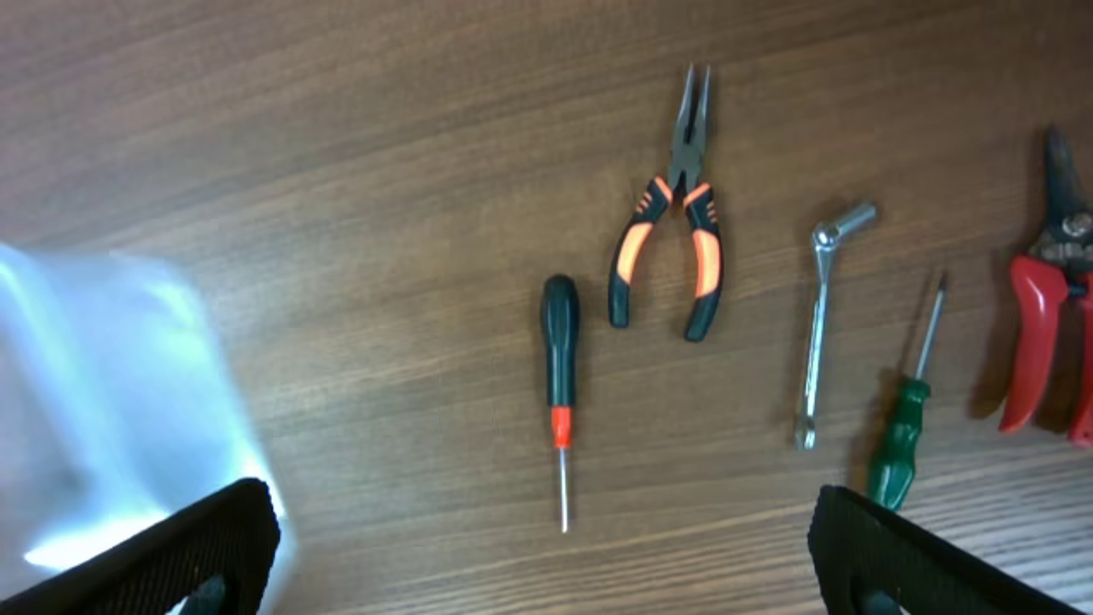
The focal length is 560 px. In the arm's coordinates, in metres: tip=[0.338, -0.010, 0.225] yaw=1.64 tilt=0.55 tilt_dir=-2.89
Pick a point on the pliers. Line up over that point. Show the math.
Pliers: pixel (680, 185)
Where the gripper would land: (586, 409)
Offset right in the picture ≈ 0.056 m
Offset up in the picture ≈ 0.134 m
Picture right, in the arm's axes = (cos(yaw), sin(yaw)) = (cos(1.64), sin(1.64)) = (-0.069, 0.998)
Picture up, in the arm's axes = (-sin(yaw), cos(yaw)) = (-0.998, -0.069)
Move = offset right × picture right + offset up × picture up = 0.056 × (-0.069, 0.998) + 0.134 × (-0.998, -0.069) = (-0.138, 0.047) m
Goal = tip + move = (0.338, -0.010) + (-0.138, 0.047) = (0.200, 0.037) m
Length of the move = √((-0.138)² + 0.047²) = 0.146 m
Lined up to begin with (within 0.02 m)? 0.146 ≥ 0.02, so no
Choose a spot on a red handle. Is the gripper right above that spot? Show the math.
Red handle: pixel (1037, 281)
Where the gripper would land: (586, 409)
Offset right in the picture ≈ 0.240 m
Offset up in the picture ≈ 0.072 m
Picture right, in the arm's axes = (cos(yaw), sin(yaw)) = (cos(1.64), sin(1.64)) = (-0.069, 0.998)
Picture up, in the arm's axes = (-sin(yaw), cos(yaw)) = (-0.998, -0.069)
Move = offset right × picture right + offset up × picture up = 0.240 × (-0.069, 0.998) + 0.072 × (-0.998, -0.069) = (-0.088, 0.235) m
Goal = tip + move = (0.338, -0.010) + (-0.088, 0.235) = (0.250, 0.225) m
Length of the move = √((-0.088)² + 0.235²) = 0.251 m
Lined up (within 0.02 m)? 0.251 ≥ 0.02, so no
